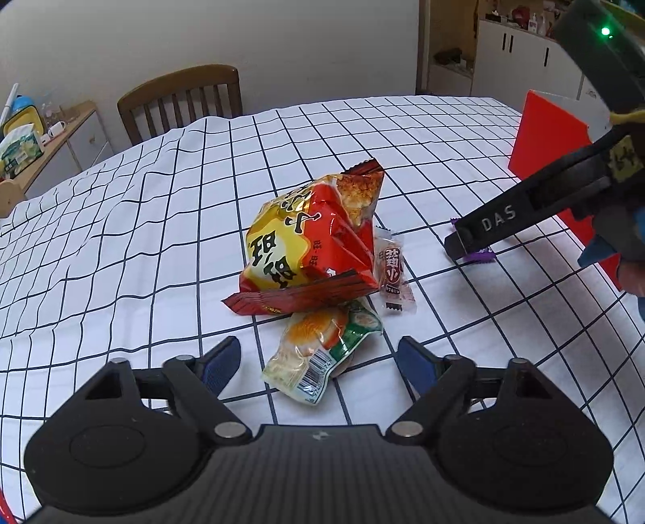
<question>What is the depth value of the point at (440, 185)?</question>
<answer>27.3 cm</answer>
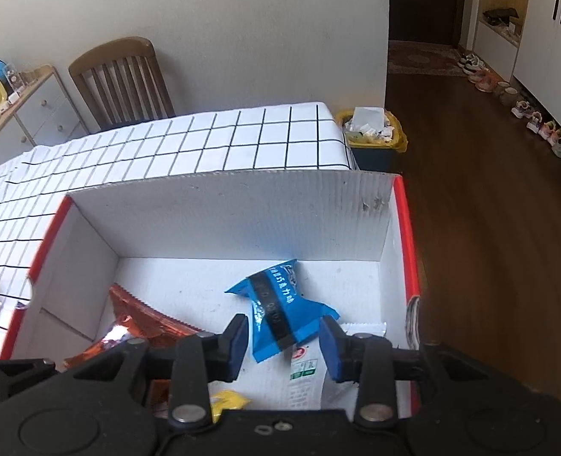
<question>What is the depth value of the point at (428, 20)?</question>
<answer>197.5 cm</answer>
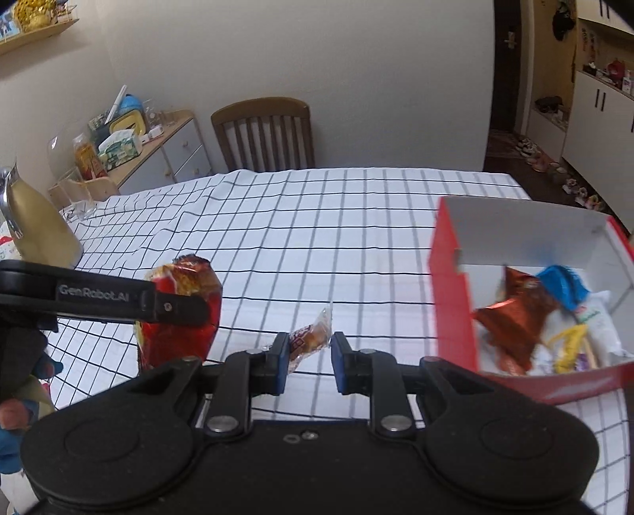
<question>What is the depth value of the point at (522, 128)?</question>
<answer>203.5 cm</answer>
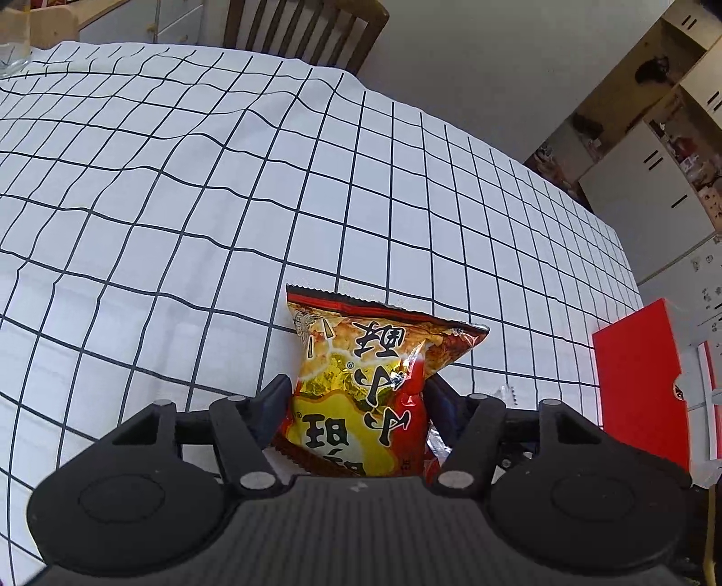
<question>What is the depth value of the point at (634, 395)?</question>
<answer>24.9 cm</answer>
